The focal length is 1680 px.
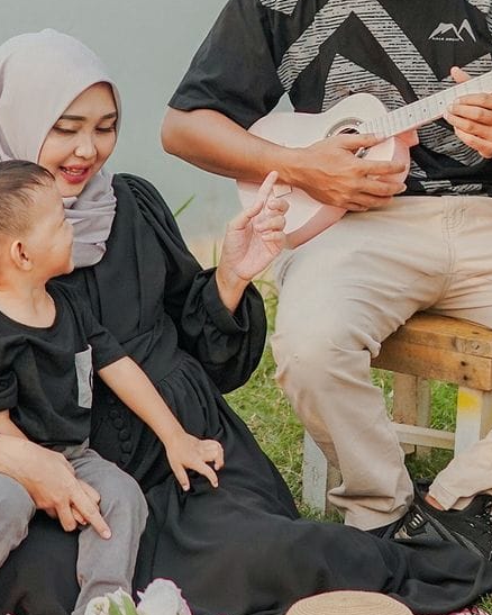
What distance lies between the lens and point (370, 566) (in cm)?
399

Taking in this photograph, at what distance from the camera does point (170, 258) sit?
4.25 m

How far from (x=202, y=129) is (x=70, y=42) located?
0.73 meters

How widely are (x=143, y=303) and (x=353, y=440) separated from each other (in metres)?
0.69

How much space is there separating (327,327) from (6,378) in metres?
0.94

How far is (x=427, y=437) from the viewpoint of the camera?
189 inches

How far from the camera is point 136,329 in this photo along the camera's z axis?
13.5 ft

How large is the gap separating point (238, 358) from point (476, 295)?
28.2 inches

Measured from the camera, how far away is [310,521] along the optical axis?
3997 millimetres

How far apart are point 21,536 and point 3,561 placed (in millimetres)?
109

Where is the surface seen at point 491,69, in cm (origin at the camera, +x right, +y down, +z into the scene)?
(66, -64, 451)

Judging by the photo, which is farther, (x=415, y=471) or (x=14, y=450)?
(x=415, y=471)

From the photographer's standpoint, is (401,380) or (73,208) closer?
(73,208)

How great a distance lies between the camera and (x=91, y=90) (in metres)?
3.90

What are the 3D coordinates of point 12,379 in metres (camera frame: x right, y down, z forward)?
(-0.52, 0.16, 3.75)

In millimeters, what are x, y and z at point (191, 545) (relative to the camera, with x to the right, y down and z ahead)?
(-127, 551, 3947)

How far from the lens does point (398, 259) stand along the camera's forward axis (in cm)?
445

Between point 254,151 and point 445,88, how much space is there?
0.54 meters

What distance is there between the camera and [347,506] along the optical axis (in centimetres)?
450

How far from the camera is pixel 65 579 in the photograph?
12.5 ft
